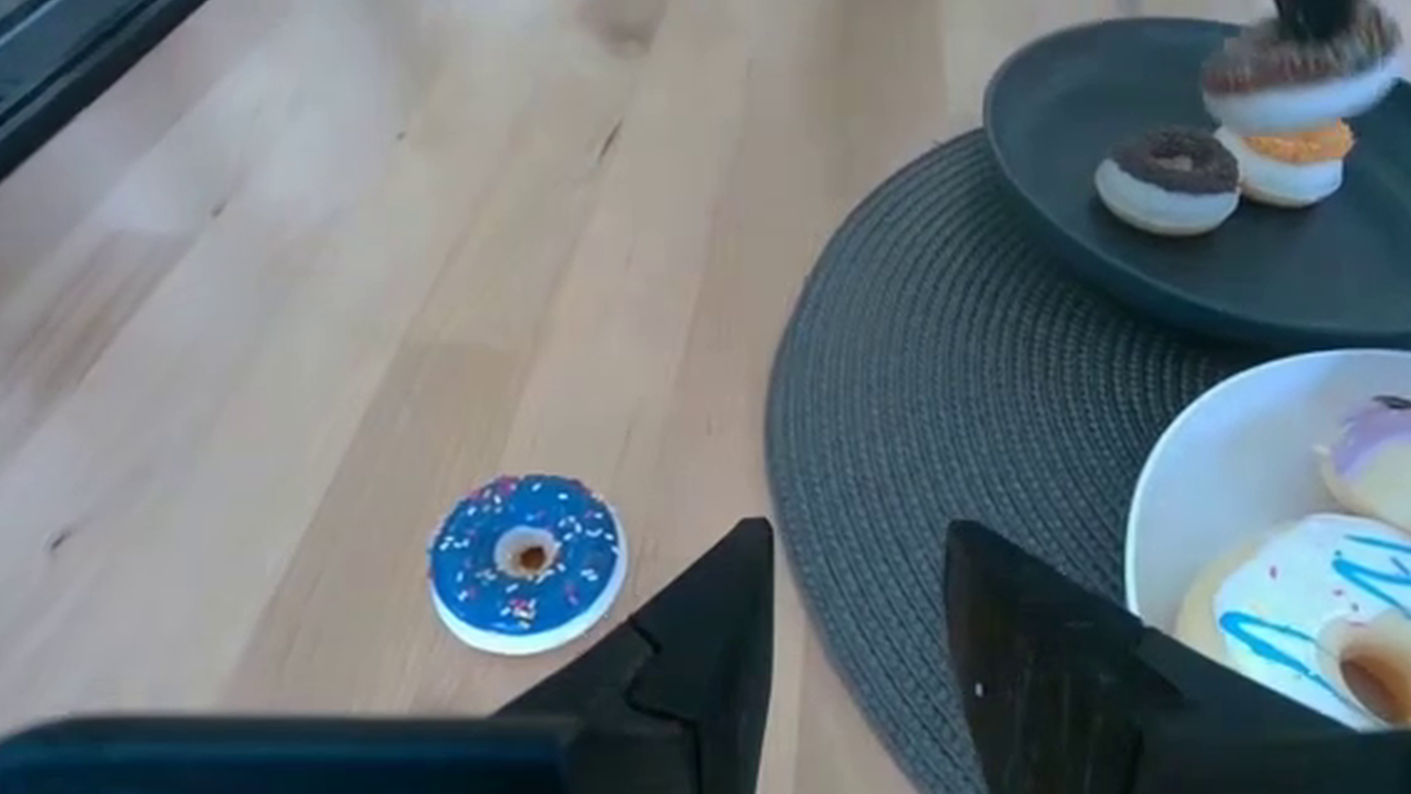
Which half of the picture (right or left) would you mask so that the part of the white plate near column 1228, row 481 disappears?

right

Is the strip of image to the left of the black plate near column 1377, row 267 narrower than the strip to its right?

no

